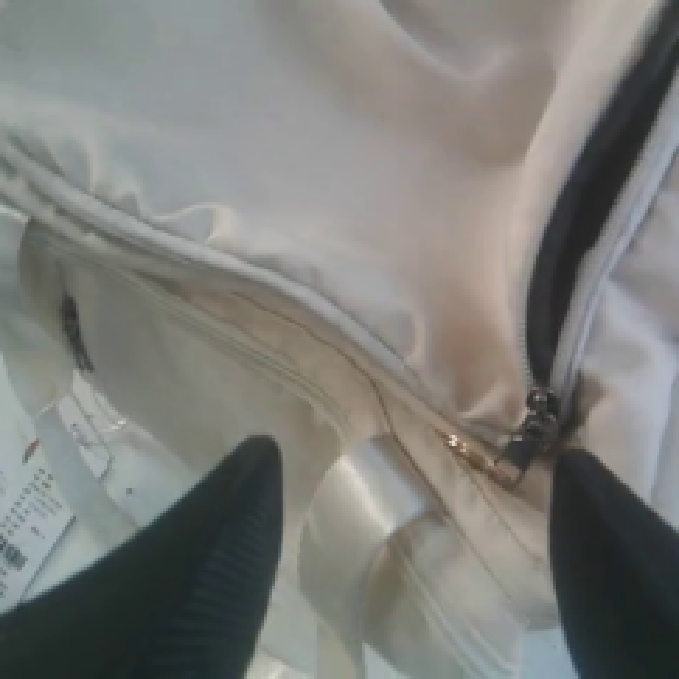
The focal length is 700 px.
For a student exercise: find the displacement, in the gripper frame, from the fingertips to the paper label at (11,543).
Should be 23.3 centimetres left, 19.8 centimetres down and 23.6 centimetres forward.
